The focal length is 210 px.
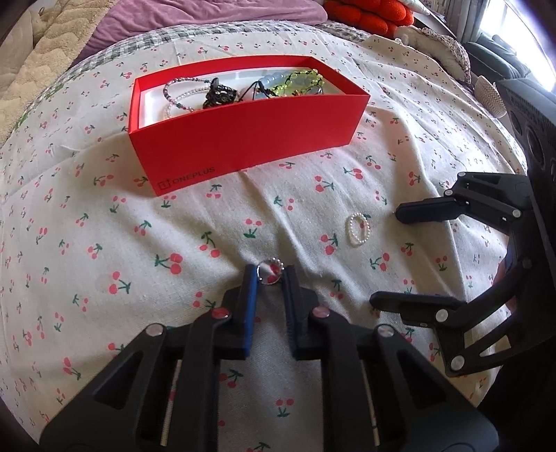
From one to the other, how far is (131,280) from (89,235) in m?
0.049

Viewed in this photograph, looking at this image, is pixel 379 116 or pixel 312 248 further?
pixel 379 116

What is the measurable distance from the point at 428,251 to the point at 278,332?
120mm

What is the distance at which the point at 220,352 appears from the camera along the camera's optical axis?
6.6 centimetres

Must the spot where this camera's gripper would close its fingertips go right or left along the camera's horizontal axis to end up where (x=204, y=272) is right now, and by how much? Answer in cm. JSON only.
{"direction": "left", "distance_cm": 3.6}

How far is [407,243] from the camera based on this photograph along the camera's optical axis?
0.136 metres

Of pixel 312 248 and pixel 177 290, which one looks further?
pixel 312 248

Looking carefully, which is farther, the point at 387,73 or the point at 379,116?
the point at 387,73

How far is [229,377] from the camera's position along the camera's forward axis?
87 mm

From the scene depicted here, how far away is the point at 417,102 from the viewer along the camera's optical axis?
27.9 cm

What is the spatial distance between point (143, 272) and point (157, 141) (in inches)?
2.95

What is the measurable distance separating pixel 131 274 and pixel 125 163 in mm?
98

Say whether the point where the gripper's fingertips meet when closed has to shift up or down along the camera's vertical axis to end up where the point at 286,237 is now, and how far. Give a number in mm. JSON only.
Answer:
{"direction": "up", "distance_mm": 24}

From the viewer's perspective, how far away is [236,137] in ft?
0.419

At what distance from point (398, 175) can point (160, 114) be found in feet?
0.672

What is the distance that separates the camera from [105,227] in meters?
0.113

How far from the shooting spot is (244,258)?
0.121 metres

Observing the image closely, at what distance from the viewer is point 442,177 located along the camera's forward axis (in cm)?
18.0

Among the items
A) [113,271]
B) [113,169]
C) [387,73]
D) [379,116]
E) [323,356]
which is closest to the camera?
[323,356]

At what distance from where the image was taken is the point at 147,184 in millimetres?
141

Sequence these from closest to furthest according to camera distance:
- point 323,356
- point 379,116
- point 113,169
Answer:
point 323,356 → point 113,169 → point 379,116

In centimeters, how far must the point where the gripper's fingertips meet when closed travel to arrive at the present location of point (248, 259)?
1.9

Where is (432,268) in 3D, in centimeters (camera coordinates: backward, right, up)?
(-11.8, 11.8, -3.6)

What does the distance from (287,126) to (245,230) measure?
0.077 meters

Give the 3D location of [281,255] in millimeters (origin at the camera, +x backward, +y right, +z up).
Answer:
(-123, 7, -21)

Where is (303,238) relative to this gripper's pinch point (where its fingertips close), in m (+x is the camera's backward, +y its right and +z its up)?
(-0.001, 0.022, 0.023)

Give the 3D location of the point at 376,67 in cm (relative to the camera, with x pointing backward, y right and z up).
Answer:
(-28.7, 20.2, 28.3)
